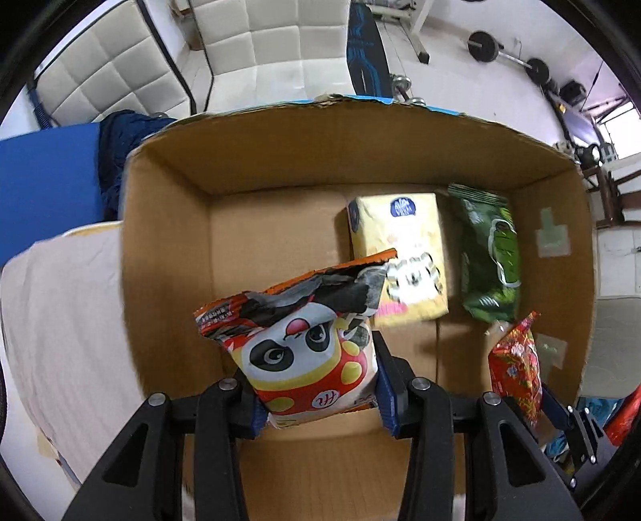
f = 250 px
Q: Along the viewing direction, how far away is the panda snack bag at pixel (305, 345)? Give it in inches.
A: 3 inches
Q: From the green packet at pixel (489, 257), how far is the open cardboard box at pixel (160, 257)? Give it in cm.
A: 24 centimetres
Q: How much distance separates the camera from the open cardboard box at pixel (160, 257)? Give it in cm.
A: 12 centimetres
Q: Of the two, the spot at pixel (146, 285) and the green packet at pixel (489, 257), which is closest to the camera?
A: the spot at pixel (146, 285)
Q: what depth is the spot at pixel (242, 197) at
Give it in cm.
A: 20 centimetres
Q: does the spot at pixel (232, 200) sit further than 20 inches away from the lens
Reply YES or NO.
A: NO
